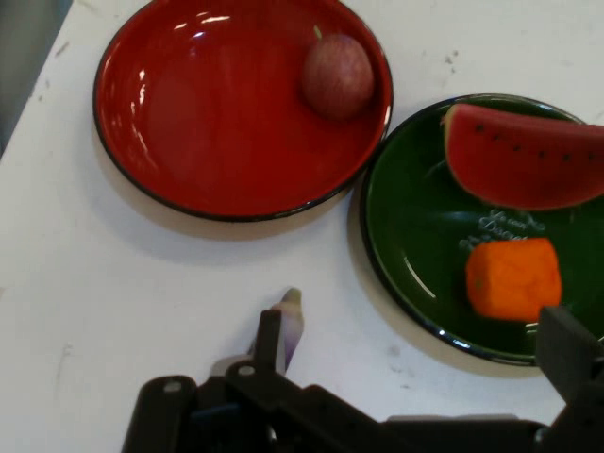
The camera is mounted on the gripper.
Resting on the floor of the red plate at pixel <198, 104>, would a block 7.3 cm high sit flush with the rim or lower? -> No.
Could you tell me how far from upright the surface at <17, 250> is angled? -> Approximately 90 deg.
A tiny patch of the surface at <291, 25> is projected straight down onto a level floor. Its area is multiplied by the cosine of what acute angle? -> Approximately 27 deg.
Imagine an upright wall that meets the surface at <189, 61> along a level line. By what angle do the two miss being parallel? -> Approximately 81 deg.
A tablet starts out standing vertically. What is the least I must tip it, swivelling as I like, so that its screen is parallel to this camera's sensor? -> Approximately 65 deg.
